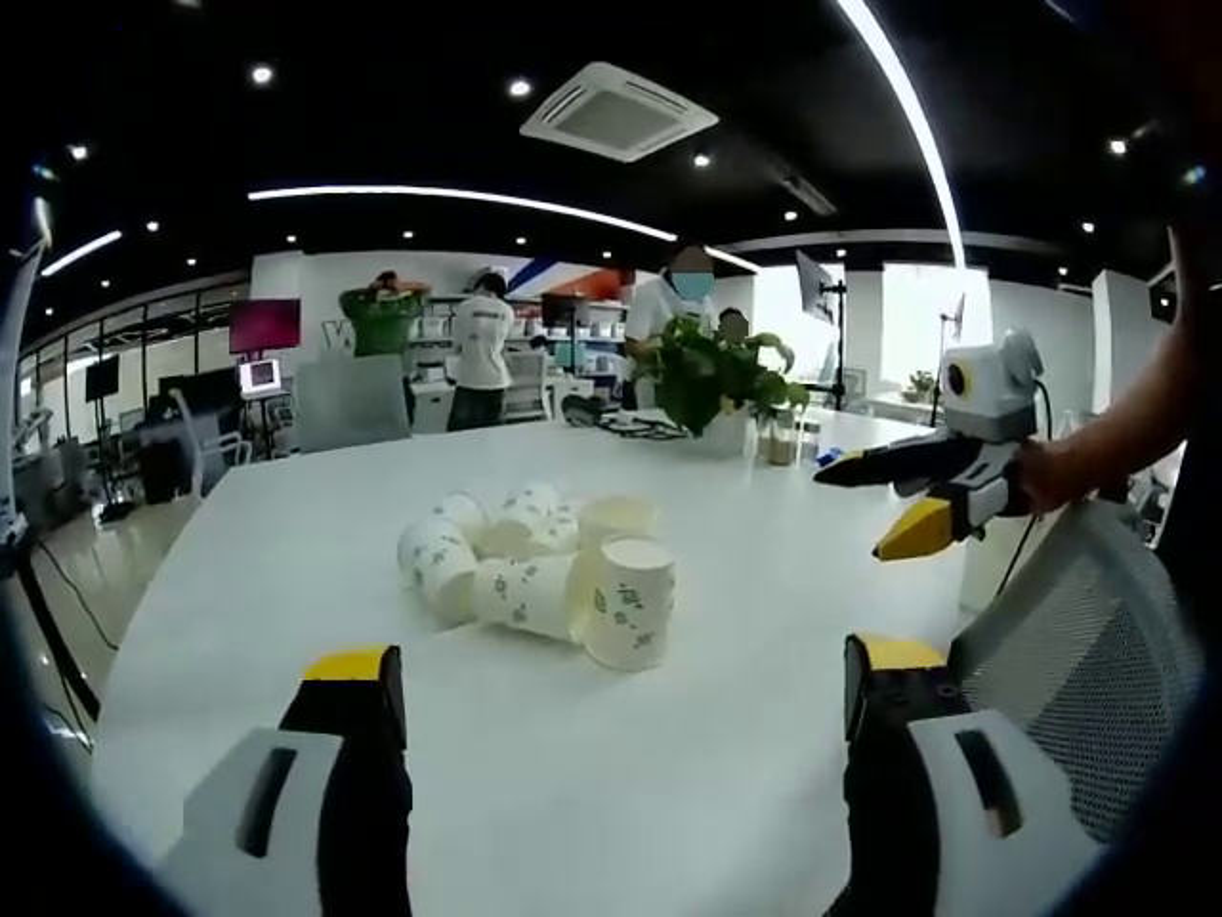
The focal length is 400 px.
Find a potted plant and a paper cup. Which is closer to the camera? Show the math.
Potted plant: pixel (711, 381), depth: about 80.8 cm
Paper cup: pixel (634, 593), depth: about 25.5 cm
Depths: 25.5 < 80.8
Closer to the camera: paper cup
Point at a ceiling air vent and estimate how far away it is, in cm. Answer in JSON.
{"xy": [608, 113], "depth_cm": 184.9}
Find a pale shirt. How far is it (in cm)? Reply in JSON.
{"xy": [482, 319], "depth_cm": 233.0}
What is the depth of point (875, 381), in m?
4.818
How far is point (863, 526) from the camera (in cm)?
50.7
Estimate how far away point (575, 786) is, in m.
0.168
